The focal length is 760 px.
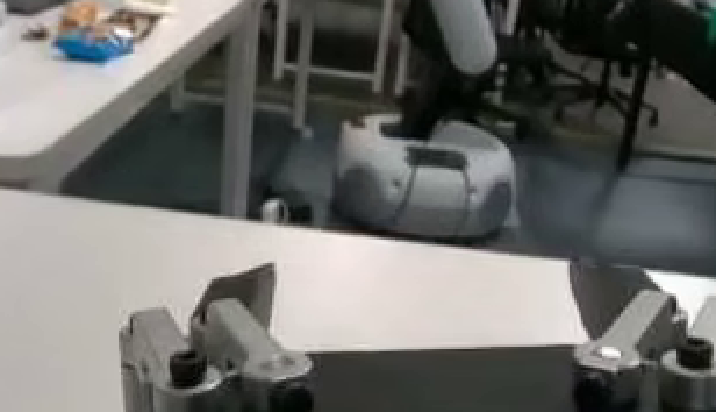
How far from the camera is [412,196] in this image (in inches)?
85.31

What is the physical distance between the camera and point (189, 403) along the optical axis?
153 millimetres

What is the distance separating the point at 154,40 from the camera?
1.059m

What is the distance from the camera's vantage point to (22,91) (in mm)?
810
